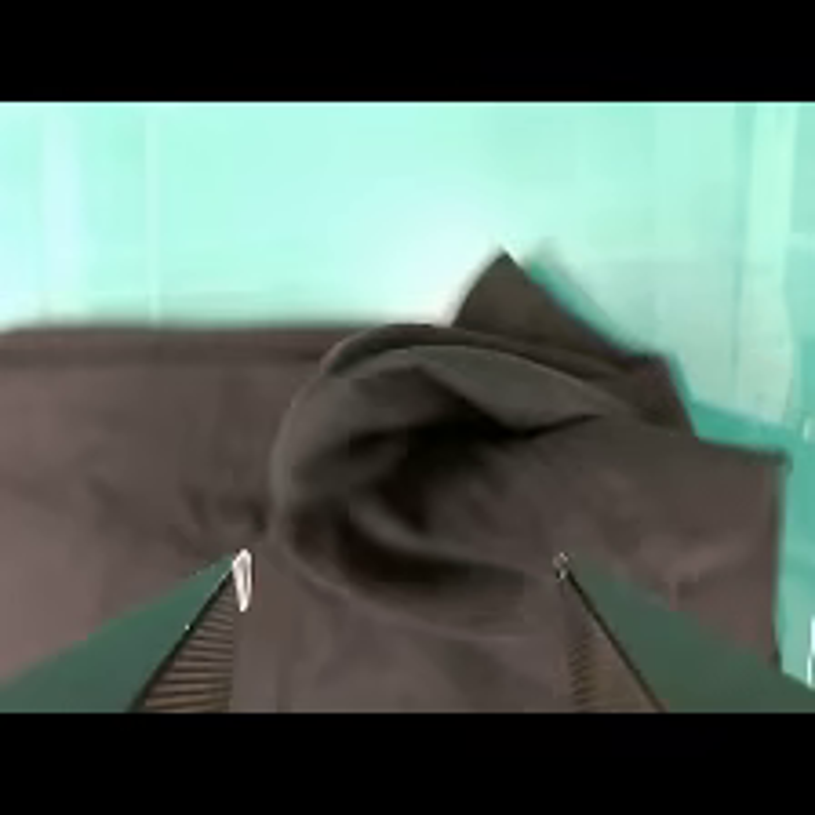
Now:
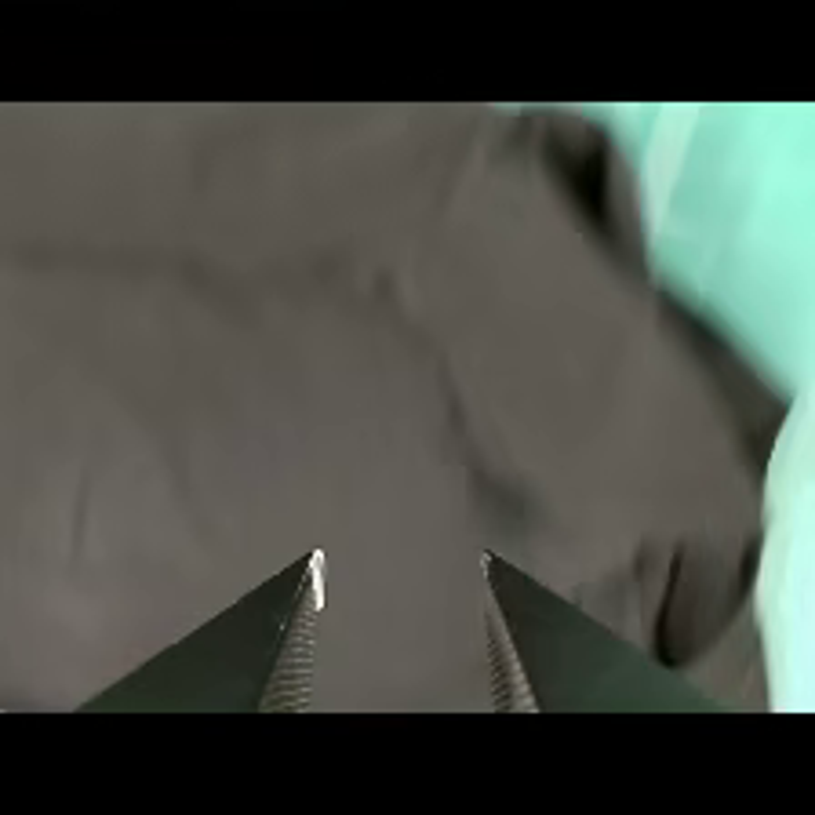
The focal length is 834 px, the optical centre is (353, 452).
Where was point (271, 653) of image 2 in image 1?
on the gripper
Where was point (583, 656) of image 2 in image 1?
on the gripper
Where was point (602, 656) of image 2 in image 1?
on the gripper
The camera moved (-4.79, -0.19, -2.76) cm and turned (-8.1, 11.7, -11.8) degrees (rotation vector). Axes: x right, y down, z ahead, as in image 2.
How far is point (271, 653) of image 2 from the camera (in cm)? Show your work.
Same point in image 1: it moves with the camera, so can't triangulate
Depth ≈ 12.2 cm
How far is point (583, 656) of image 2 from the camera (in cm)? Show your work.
Same point in image 1: it moves with the camera, so can't triangulate
Depth ≈ 12.2 cm
